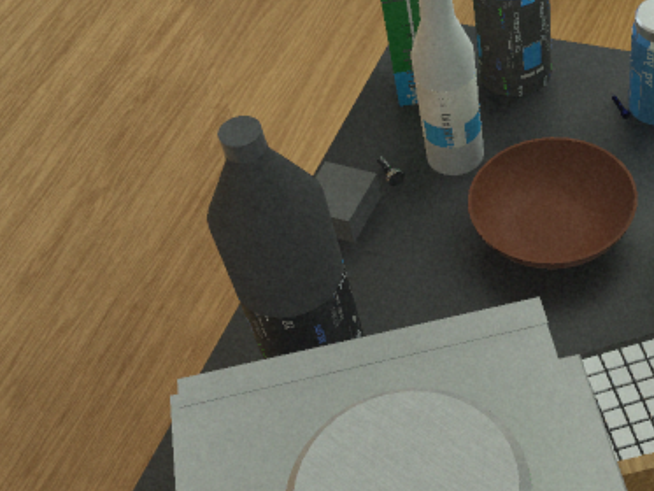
Depth estimate for the point at 32,349, please. Use centimeters. approx. 130.4 cm
how far away is the bottle seen at 446,78 from the bowl seen at 553,202
Use centimeters. approx. 16.7 cm
Is the gap between the camera and the bottle seen at 446,78 smaller than 79 cm? nope
Distance from the point at 486,30 to the point at 640,34 in centimeters? approx. 16.3 cm
Depth of the point at 611,39 from the viewer in centimeters? approx. 233.3 cm
The point at 81,125 or the point at 486,30: which one is farther away from the camera? the point at 81,125
